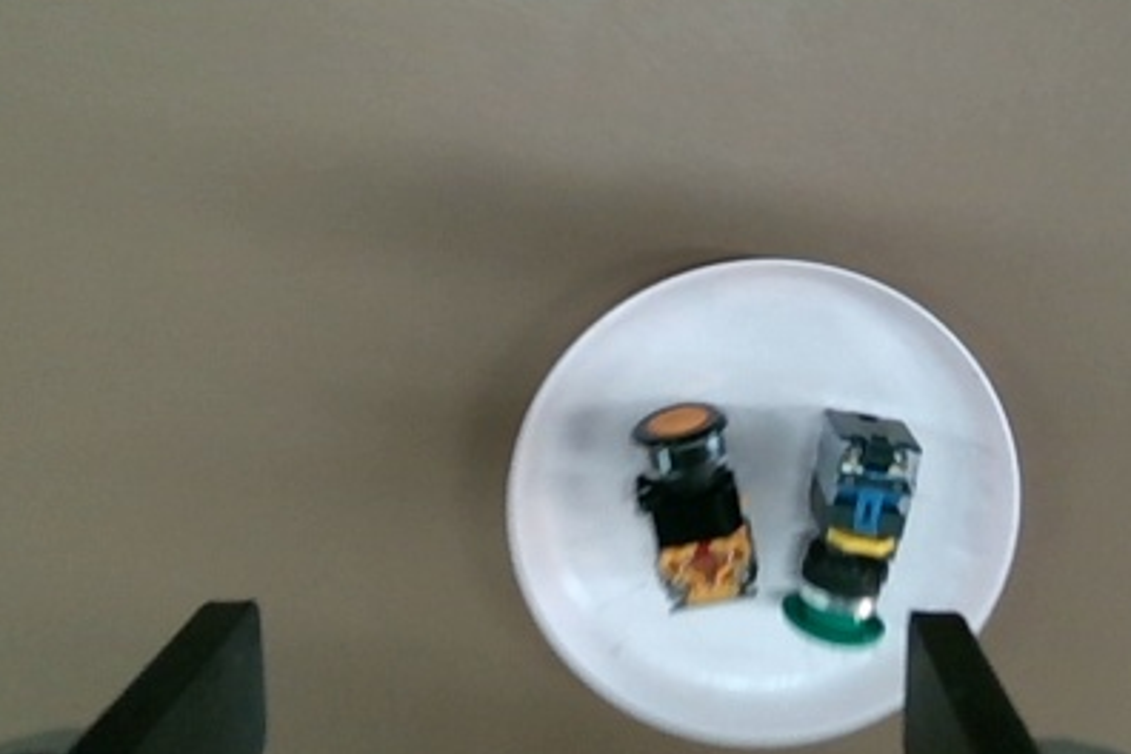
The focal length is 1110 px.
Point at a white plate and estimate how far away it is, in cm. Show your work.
Position in the image: (778, 344)
Opposite edges: (584, 679), (940, 323)
Size in pixels = sqrt((940 - 584)^2 + (679 - 323)^2) = 503 px
True size: about 18.7 cm
Distance from the camera = focal length * true size / size in pixels = 1110 * 18.7 / 503 = 41.3 cm
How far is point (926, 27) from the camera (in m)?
0.395
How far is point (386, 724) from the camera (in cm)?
43.2
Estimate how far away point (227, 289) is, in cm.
40.5
